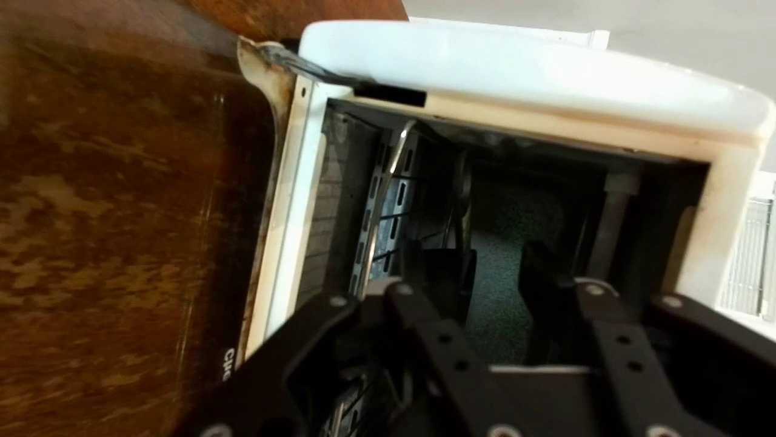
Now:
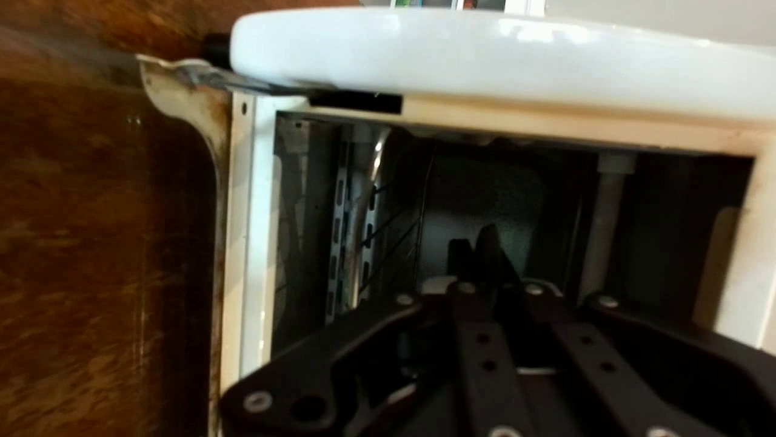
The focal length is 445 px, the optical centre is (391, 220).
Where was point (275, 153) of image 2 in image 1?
[322, 131]
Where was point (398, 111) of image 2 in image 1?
[421, 105]
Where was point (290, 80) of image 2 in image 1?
[340, 71]
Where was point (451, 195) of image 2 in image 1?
[478, 213]
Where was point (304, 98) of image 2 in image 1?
[350, 89]
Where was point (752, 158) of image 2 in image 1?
[708, 163]
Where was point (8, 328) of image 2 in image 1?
[118, 218]
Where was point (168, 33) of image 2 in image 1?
[256, 32]
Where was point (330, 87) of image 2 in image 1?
[371, 80]
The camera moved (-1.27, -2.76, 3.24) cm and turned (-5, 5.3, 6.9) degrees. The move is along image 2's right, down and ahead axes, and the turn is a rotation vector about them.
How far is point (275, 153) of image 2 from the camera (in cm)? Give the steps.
Same point in image 1: (322, 131)
Lens distortion: small
With the camera's turn undone = (322, 131) rotated by (5, -5.3, -6.9) degrees = (264, 100)
Shift in y = 100 - 153 = -53 px
Pixels from centre = 100 - 220 = -120 px
Depth = (focal length * move down - pixels from centre * move ahead) / shift = (445 * (-2.76) - (-120) * 3.24) / (-53) = (-1228.2 - (-388.8)) / (-53) = -839.4 / (-53) = 15.8 cm
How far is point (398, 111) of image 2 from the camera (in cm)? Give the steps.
Same point in image 1: (421, 105)
Lens distortion: small
With the camera's turn undone = (421, 105) rotated by (5, -5.3, -6.9) degrees = (363, 62)
Shift in y = 62 - 111 = -49 px
Pixels from centre = 62 - 220 = -158 px
Depth = (focal length * move down - pixels from centre * move ahead) / shift = (445 * (-2.76) - (-158) * 3.24) / (-49) = (-1228.2 - (-511.92)) / (-49) = -716.28 / (-49) = 14.6 cm
